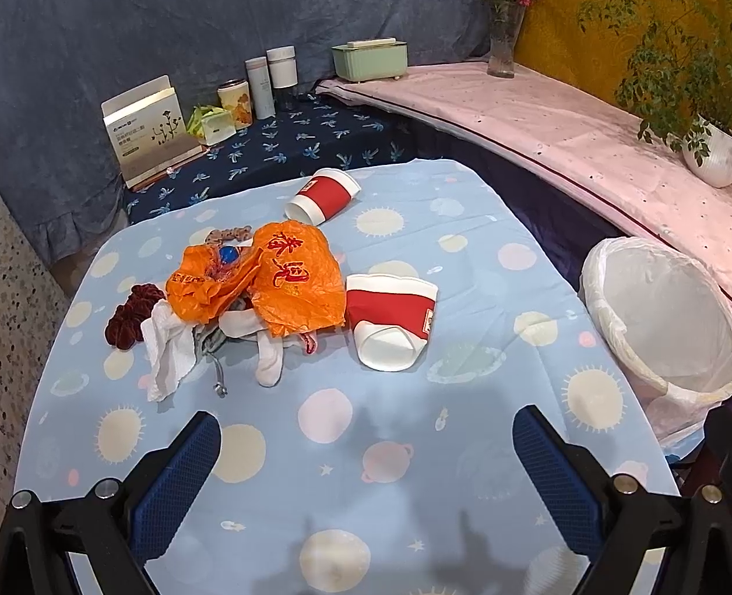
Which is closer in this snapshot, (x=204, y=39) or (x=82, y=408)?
(x=82, y=408)

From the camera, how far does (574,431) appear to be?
24.7 centimetres

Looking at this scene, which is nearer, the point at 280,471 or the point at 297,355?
the point at 280,471

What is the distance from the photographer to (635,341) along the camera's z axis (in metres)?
0.46

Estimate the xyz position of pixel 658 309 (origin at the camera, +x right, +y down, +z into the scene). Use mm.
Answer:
(446, 15, 412)

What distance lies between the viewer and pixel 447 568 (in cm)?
19.0

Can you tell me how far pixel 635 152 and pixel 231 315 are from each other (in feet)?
2.66

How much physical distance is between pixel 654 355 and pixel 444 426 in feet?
1.43

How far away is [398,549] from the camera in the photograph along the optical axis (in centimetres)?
20.4

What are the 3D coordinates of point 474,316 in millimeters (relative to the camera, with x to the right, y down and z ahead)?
(107, 18, 341)

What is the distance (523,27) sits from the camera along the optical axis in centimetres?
91.1

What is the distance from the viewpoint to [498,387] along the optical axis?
0.938 feet

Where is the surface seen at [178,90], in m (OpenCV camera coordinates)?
(-0.514, -0.575, 0.770)

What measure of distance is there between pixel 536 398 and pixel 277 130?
856 mm

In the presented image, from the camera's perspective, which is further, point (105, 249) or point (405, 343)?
point (105, 249)

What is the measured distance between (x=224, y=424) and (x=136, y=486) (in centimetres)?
23.7

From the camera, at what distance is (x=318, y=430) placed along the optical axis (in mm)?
274

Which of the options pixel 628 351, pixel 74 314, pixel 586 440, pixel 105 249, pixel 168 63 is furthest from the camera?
pixel 168 63

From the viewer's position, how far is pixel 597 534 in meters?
0.05

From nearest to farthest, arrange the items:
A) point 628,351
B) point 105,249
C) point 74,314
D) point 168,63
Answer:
1. point 628,351
2. point 74,314
3. point 105,249
4. point 168,63

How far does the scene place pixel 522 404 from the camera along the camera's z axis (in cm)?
27.2

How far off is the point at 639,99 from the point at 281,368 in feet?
2.95

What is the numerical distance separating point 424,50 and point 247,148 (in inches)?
29.65
